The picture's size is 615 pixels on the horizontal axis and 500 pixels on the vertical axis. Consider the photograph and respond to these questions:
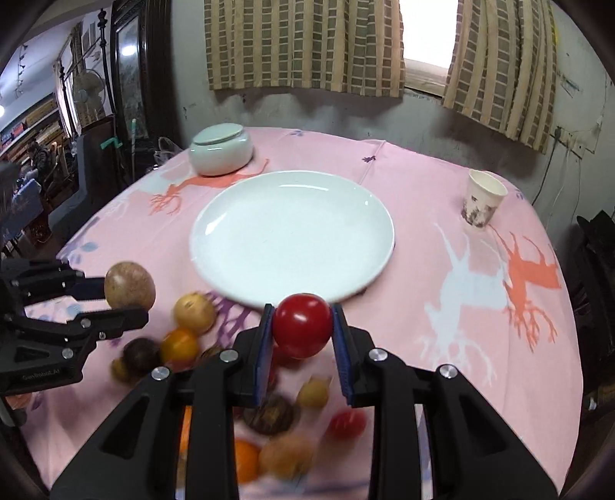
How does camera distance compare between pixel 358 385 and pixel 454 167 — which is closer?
pixel 358 385

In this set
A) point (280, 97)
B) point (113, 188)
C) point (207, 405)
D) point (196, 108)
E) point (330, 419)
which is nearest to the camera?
point (207, 405)

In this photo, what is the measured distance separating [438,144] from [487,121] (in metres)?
0.28

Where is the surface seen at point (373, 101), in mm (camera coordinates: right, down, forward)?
(285, -619, 808)

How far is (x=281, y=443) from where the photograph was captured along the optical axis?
12.6cm

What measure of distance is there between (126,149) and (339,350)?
1882 mm

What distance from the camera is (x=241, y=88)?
0.88m

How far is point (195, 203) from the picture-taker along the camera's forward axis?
1.231 feet

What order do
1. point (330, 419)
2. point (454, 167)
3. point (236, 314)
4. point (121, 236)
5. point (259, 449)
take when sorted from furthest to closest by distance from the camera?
1. point (454, 167)
2. point (121, 236)
3. point (236, 314)
4. point (330, 419)
5. point (259, 449)

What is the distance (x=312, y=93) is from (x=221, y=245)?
91.4 centimetres

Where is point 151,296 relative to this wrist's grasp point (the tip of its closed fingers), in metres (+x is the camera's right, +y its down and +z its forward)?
(-0.110, -0.004, 0.011)

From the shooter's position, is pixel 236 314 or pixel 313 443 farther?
pixel 236 314

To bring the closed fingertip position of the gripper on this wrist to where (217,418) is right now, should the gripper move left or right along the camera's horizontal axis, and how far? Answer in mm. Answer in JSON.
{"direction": "left", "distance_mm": 25}

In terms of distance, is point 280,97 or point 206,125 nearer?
point 280,97

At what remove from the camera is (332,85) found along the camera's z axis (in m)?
0.67

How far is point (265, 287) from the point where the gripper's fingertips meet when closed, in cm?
13.2

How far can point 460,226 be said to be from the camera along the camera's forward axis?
1.047 ft

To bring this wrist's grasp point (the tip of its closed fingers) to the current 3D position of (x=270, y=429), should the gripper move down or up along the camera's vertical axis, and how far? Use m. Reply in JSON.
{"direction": "down", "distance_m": 0.101}

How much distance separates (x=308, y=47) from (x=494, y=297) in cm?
95.4

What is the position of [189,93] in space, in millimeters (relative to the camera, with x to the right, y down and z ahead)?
(-699, -958, 1076)

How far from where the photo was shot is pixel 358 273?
0.842 ft

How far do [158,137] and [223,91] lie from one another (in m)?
0.49

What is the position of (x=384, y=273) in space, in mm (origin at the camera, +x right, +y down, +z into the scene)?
(95, 26, 270)

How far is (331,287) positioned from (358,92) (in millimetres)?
813

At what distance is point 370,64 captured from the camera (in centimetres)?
62.0

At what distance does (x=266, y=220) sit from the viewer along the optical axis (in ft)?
1.09

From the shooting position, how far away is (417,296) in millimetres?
245
